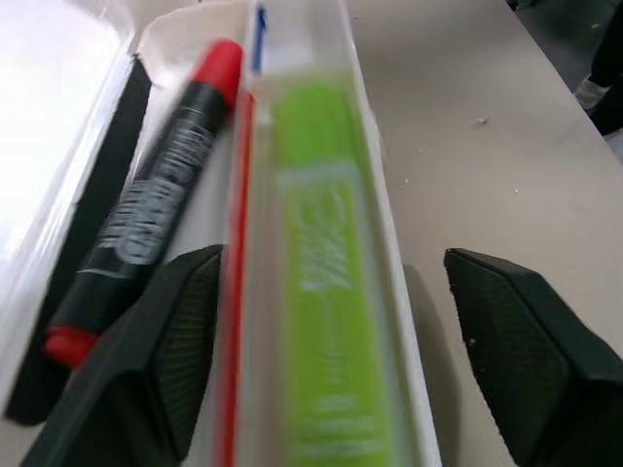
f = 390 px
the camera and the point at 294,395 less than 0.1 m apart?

yep

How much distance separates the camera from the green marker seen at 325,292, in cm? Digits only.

8.8

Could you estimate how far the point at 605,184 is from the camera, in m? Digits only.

0.131

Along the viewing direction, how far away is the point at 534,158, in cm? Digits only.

13.9

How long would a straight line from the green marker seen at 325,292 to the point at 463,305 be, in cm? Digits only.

3.3

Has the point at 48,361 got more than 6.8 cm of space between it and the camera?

yep

